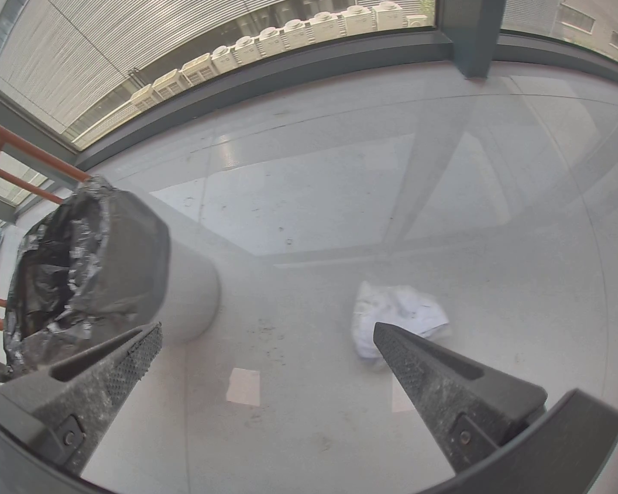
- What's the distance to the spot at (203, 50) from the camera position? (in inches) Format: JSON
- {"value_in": 16.0}
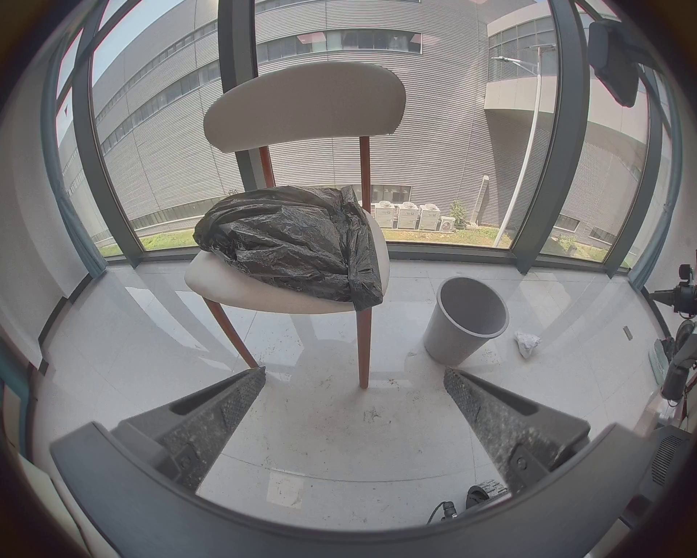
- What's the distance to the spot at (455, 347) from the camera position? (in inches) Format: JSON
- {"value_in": 19.2}
